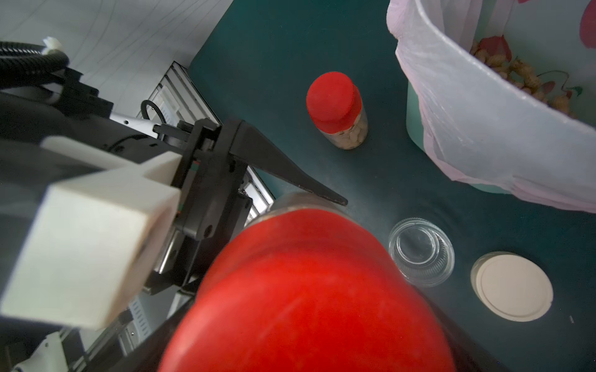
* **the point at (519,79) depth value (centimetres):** 25
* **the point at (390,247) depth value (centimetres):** 35
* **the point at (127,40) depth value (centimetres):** 50
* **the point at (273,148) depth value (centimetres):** 13
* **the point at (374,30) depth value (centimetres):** 39
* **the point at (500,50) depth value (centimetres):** 25
